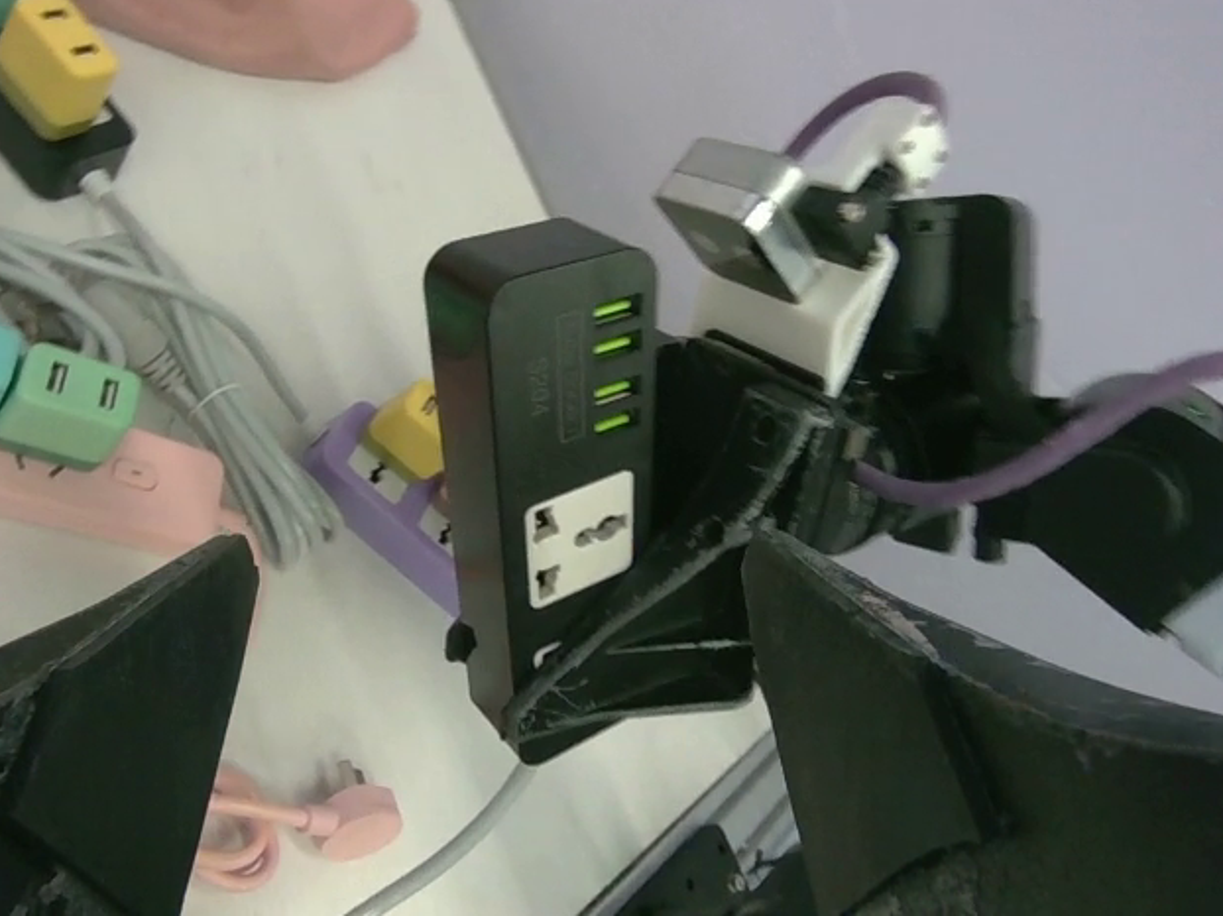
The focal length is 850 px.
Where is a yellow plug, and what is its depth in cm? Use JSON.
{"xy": [54, 65], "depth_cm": 35.0}
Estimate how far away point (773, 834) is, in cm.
57.2
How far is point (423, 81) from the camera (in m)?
0.643
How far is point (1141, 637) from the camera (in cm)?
54.7
